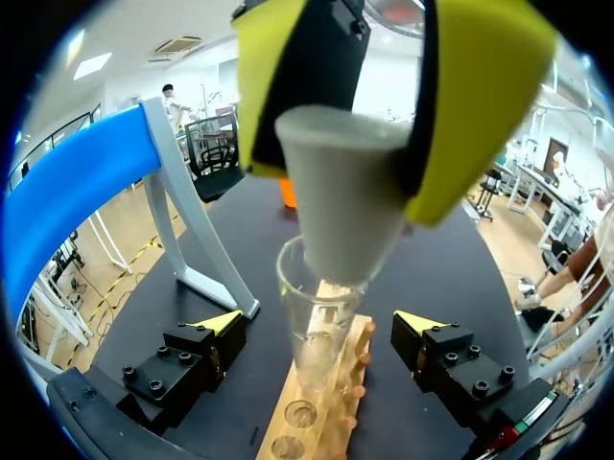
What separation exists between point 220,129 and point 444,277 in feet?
6.48

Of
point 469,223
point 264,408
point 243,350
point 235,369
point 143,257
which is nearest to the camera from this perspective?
point 264,408

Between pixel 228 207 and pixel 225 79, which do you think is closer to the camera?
pixel 228 207

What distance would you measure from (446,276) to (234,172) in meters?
1.55

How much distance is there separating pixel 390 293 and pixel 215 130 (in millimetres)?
1886

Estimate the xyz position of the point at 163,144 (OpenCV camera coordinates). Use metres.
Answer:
(-0.113, -0.070, 0.107)

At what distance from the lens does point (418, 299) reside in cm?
26.7

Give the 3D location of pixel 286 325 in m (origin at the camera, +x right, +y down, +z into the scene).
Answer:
(-0.038, 0.110, 0.240)

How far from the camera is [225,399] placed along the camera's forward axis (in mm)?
156

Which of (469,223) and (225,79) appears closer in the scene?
(469,223)

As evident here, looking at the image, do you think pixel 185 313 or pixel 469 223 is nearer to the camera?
pixel 185 313

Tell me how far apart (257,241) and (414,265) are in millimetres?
283

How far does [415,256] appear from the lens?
0.34m

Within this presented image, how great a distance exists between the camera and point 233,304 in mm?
240

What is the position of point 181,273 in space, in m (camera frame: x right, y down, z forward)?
(-0.214, 0.056, 0.270)

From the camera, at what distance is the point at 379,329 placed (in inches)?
9.25

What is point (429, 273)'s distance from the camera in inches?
12.02

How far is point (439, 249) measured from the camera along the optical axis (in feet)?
1.15

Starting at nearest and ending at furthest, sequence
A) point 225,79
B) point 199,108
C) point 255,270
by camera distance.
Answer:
point 255,270 → point 199,108 → point 225,79

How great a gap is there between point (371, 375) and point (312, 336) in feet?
0.52

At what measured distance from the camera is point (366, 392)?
6.81 inches

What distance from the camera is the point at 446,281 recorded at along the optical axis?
11.44 inches

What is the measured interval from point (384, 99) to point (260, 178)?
4413 millimetres
